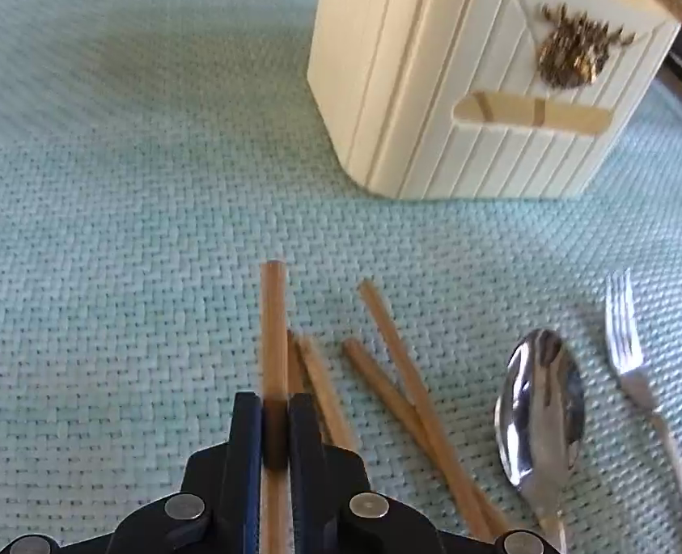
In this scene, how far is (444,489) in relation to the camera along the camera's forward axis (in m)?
0.16

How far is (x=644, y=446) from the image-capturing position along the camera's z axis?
18.8 cm

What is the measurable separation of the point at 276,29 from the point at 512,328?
25.8cm

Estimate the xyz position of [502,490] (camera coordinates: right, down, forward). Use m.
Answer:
(0.062, 0.077, 0.166)

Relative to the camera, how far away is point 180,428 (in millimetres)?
157

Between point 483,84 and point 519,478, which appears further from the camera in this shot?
point 483,84

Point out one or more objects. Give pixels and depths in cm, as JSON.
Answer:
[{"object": "fork", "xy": [645, 384], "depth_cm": 20.6}, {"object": "cream ribbed utensil holder", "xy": [451, 69], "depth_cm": 18.0}, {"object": "wooden chopstick", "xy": [273, 312], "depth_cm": 14.3}, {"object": "spoon", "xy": [540, 402], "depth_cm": 16.7}]

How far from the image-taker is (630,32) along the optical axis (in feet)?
0.57

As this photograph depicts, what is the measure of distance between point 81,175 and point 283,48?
0.17 m

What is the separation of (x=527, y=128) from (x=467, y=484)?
6.14 inches

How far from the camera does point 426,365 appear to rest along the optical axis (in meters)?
0.19

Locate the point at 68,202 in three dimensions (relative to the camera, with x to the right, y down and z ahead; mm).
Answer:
(-123, -35, 202)

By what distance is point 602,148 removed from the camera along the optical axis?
239 millimetres

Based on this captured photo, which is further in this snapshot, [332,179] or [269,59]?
[269,59]

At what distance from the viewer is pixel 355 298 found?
0.663 ft

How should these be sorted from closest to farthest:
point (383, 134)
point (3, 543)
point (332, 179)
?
point (3, 543), point (383, 134), point (332, 179)

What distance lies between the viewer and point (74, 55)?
0.886ft
